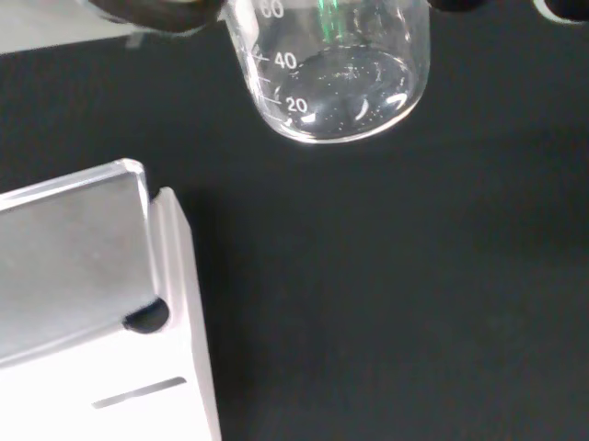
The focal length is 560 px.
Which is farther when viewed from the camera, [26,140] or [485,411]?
[26,140]

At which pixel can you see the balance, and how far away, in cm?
(88,312), 36.6 cm

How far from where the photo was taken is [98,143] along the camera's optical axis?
0.611 metres

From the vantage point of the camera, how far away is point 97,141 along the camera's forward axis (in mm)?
616

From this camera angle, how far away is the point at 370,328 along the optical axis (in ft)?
1.316

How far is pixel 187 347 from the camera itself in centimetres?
34.6

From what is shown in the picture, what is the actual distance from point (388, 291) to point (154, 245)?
6.90 inches

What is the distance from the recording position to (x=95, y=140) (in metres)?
0.618

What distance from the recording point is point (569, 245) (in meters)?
0.427

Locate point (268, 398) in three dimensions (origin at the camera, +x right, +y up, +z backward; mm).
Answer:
(-19, -118, -375)

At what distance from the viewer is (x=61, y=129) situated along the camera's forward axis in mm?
642

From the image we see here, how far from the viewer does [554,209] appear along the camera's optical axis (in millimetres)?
454

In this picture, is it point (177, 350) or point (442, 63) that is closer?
point (177, 350)

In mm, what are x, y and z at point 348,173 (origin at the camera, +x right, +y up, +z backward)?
(47, 45, -520)

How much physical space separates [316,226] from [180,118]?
0.769 ft

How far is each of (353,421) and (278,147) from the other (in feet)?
0.960

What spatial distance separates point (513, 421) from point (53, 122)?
0.567 m
